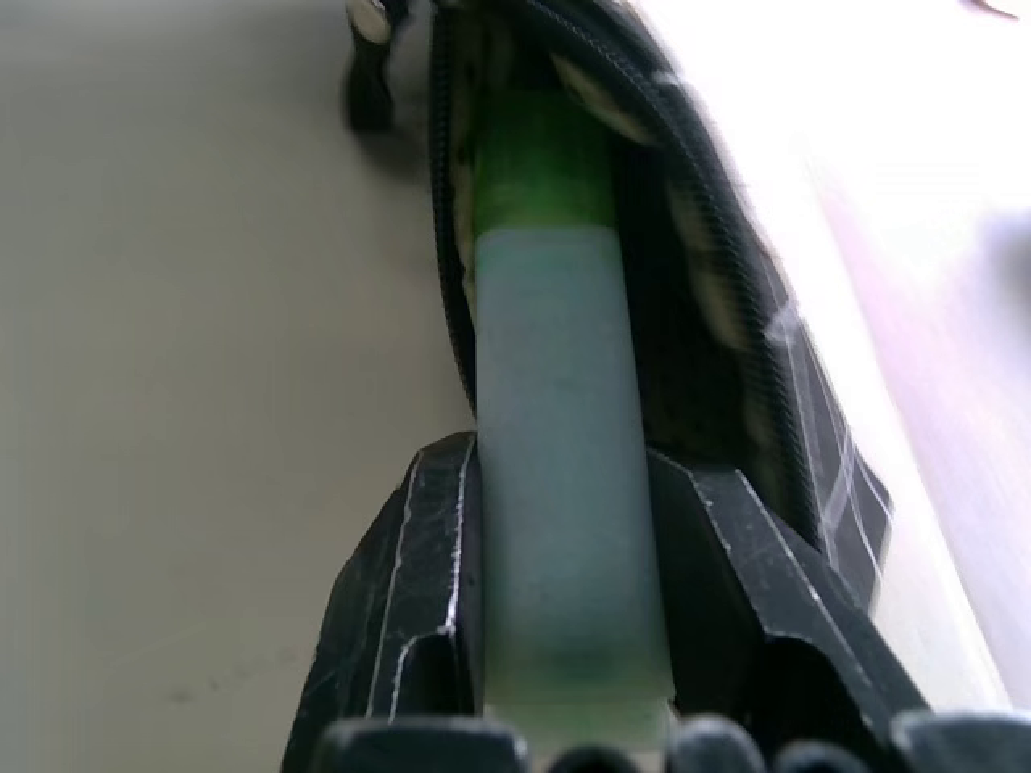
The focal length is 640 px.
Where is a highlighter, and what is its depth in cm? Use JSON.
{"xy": [564, 469], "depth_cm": 8.3}
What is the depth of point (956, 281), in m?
0.286
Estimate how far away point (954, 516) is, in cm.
22.5
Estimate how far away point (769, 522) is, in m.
0.070
